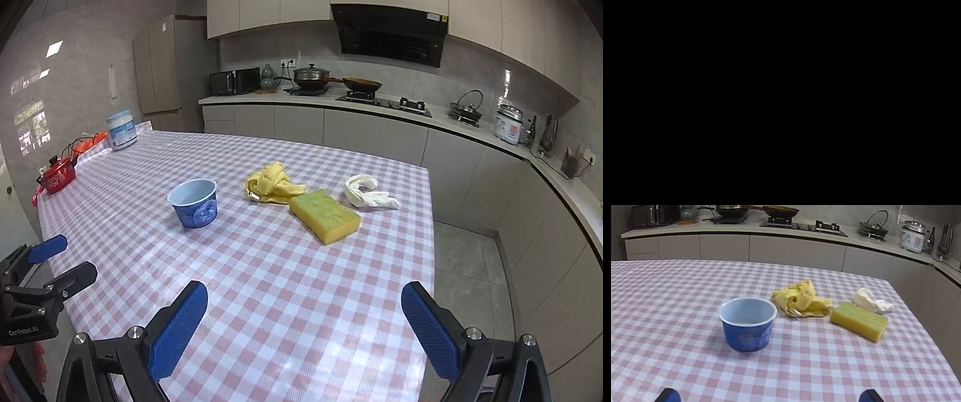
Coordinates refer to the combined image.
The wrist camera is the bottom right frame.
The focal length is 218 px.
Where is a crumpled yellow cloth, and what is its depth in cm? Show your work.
Pixel: (801, 299)
Edge pixels: (802, 280), (802, 317)
Span in pixels = 317 - 280 = 37 px
True span ≈ 7.1 cm
Distance = focal length * true span / span in pixels = 218 * 7.1 / 37 = 41.8 cm
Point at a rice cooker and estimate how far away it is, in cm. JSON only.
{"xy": [913, 240], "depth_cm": 146.2}
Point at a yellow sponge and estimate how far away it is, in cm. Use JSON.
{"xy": [858, 322], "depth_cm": 37.1}
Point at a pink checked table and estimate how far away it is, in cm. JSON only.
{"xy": [667, 371], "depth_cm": 28.1}
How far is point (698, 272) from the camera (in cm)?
59.5
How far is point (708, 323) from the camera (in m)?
0.384
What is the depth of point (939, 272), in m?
1.354
